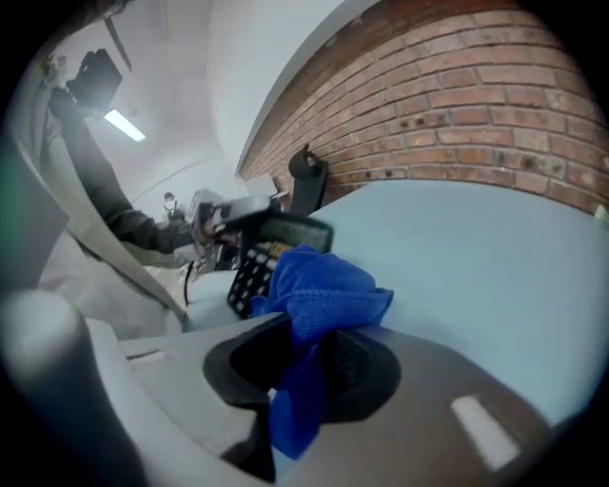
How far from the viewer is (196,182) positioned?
2.49 m

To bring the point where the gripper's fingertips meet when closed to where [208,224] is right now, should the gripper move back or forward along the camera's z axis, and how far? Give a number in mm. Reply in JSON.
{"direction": "forward", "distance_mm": 95}

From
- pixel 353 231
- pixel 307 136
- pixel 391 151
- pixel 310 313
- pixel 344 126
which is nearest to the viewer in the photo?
pixel 310 313

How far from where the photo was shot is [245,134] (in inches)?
47.18

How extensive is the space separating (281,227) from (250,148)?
2054mm

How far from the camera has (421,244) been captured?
7.82 inches

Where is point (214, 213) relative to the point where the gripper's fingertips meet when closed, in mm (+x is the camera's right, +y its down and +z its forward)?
(-135, -99, 91)

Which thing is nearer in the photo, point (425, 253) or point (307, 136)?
point (425, 253)

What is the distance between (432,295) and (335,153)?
0.79 meters

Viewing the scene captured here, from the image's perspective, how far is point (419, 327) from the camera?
0.11 m

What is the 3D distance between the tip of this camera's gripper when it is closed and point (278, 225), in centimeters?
10.9

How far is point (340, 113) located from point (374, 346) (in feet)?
2.66

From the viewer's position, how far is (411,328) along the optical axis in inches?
4.45

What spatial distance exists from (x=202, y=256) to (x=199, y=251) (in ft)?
0.04

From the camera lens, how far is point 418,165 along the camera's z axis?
0.41m

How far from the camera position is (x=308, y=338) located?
84mm

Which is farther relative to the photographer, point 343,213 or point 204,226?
point 343,213

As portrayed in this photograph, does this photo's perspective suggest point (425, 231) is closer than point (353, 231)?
Yes

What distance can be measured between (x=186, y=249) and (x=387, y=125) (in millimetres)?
720

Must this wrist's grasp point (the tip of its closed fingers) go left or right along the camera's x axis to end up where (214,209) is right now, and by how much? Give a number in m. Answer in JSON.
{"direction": "left", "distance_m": 0.134}

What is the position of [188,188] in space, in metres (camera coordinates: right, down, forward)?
(-2.481, -1.148, 2.437)

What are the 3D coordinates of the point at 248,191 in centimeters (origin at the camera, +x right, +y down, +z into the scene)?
(-60.9, -54.3, 141.2)

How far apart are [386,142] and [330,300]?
0.64 metres

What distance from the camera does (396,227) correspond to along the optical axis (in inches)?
10.27

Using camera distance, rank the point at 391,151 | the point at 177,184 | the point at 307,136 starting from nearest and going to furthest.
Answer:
1. the point at 391,151
2. the point at 307,136
3. the point at 177,184

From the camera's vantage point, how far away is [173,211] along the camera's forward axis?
199.7cm

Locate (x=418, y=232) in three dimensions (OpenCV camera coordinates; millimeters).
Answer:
(204, -19, 225)
